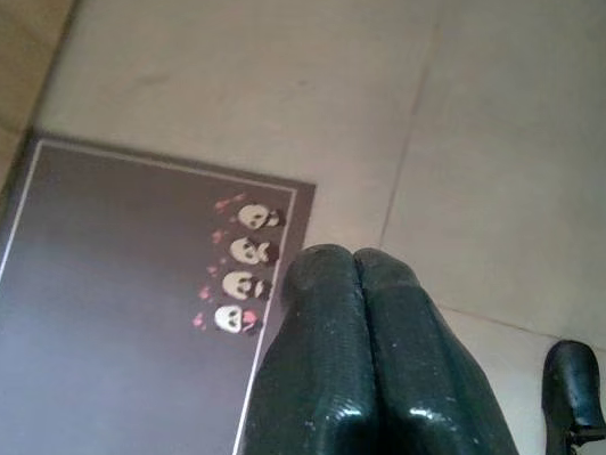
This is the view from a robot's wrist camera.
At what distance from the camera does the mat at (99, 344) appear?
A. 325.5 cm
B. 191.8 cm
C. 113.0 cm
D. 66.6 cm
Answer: D
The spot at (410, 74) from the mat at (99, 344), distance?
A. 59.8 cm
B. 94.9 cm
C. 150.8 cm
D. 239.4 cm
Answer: A
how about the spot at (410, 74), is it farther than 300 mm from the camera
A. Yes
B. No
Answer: A
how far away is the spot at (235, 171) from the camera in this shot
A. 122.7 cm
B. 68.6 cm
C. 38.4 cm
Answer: B
